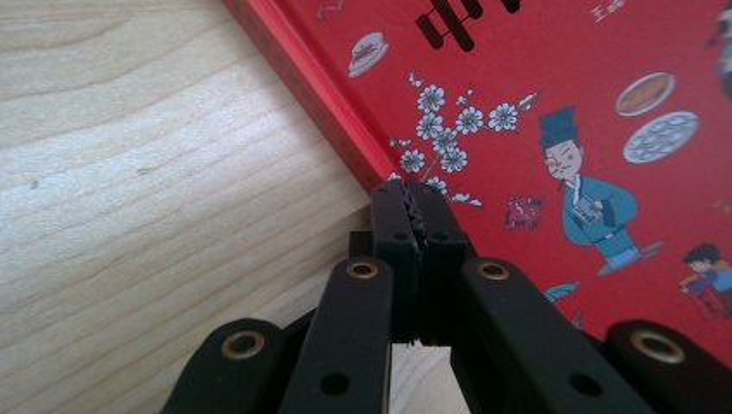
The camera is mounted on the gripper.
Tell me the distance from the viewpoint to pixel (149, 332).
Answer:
8.0 centimetres
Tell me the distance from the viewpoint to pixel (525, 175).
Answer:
10.3 centimetres
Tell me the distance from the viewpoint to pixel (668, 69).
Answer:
9.0 centimetres
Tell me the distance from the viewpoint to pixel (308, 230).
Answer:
10.2 centimetres
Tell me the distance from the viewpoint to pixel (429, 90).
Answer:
9.9 centimetres
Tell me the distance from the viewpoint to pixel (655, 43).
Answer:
8.9 centimetres
